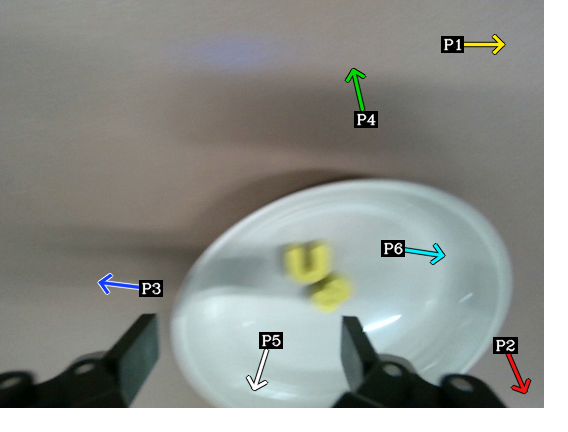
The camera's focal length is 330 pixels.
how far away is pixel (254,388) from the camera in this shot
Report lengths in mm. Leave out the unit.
238
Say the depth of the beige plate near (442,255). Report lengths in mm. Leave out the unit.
199
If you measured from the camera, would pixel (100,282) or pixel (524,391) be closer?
pixel (100,282)
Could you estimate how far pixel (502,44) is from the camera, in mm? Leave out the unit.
158
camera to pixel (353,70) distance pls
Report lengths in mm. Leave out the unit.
158
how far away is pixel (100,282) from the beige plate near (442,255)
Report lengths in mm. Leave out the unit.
210
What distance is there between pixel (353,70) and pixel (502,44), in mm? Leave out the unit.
74
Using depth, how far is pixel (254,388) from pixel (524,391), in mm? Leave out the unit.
240
